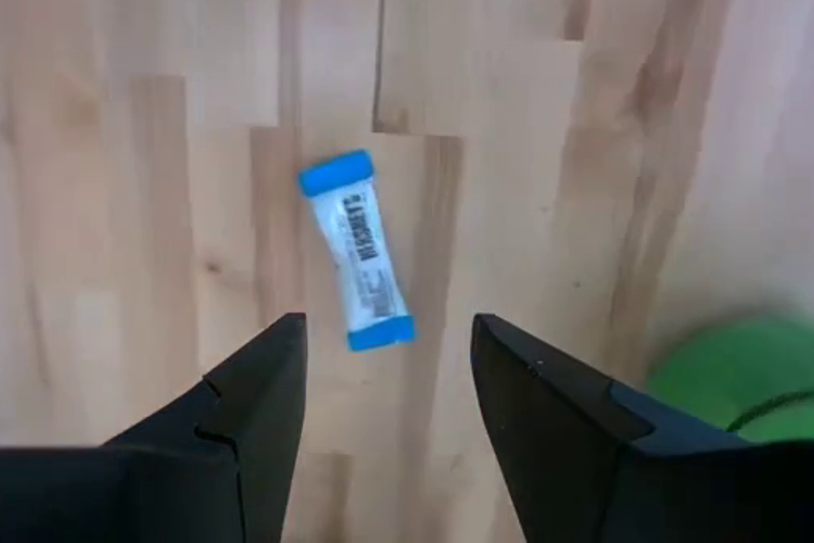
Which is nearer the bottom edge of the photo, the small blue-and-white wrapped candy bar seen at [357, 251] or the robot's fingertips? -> The robot's fingertips are closer to the bottom edge than the small blue-and-white wrapped candy bar seen at [357, 251].
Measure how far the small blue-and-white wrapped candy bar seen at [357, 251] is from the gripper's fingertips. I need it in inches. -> 5.2 inches away.
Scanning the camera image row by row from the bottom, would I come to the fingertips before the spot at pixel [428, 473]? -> No.
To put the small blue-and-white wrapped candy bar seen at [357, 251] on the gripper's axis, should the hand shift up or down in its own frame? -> Move down.
